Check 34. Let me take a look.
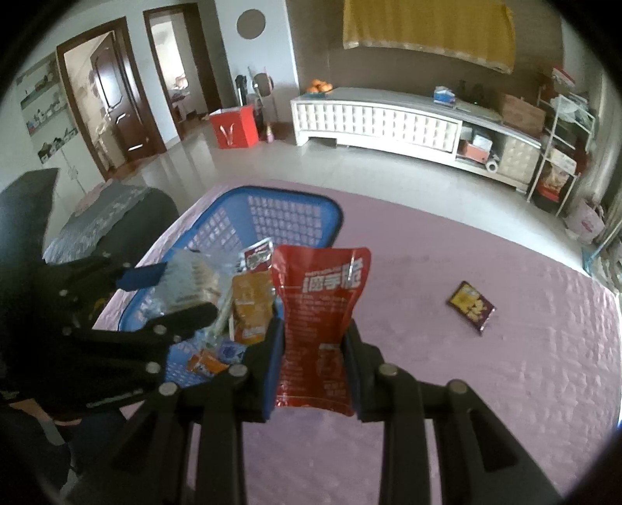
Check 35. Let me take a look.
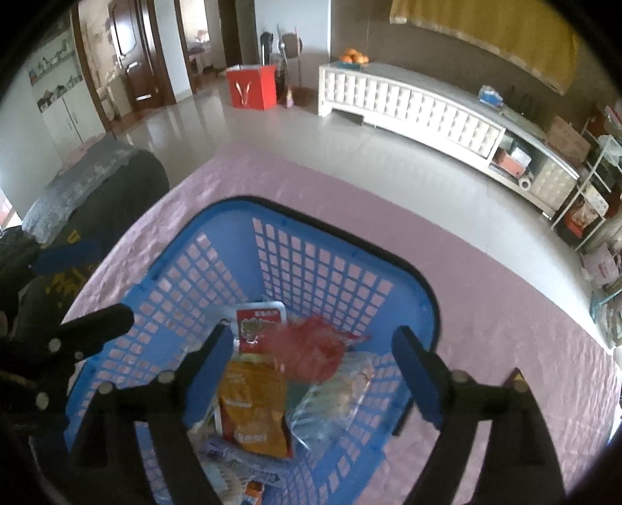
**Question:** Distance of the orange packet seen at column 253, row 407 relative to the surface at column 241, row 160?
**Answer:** As the crow flies, the surface at column 241, row 160 to the orange packet seen at column 253, row 407 is 0.399 m.

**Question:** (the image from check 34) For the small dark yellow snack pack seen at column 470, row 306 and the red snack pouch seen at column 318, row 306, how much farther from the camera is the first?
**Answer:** The depth of the small dark yellow snack pack seen at column 470, row 306 exceeds that of the red snack pouch seen at column 318, row 306 by 0.166 m.

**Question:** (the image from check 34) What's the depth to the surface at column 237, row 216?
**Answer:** The range from the camera to the surface at column 237, row 216 is 0.330 m.

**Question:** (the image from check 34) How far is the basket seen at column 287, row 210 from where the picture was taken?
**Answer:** The range from the camera to the basket seen at column 287, row 210 is 0.300 m.

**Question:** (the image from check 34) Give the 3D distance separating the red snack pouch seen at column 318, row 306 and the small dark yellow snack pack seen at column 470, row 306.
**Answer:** The distance of the red snack pouch seen at column 318, row 306 from the small dark yellow snack pack seen at column 470, row 306 is about 0.280 m.

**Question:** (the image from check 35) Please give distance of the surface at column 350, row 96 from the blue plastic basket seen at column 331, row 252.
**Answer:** From the surface at column 350, row 96 to the blue plastic basket seen at column 331, row 252 it is 1.465 m.

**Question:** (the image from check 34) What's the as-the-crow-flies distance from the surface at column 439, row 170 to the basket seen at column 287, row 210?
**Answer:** The real-world distance between the surface at column 439, row 170 and the basket seen at column 287, row 210 is approximately 1.418 m.

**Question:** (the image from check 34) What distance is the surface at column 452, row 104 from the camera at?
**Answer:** Looking through the camera, the surface at column 452, row 104 is about 0.990 m away.

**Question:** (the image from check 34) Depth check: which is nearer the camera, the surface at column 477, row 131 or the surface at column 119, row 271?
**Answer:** Of the surface at column 477, row 131 and the surface at column 119, row 271, the lower depth value goes to the surface at column 119, row 271.

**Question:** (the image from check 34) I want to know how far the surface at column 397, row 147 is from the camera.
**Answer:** Along the camera's viewing axis, the surface at column 397, row 147 is 1.349 m out.

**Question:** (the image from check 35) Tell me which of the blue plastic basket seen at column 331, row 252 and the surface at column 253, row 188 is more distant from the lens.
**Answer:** Out of the blue plastic basket seen at column 331, row 252 and the surface at column 253, row 188, the one further from the camera is the surface at column 253, row 188.

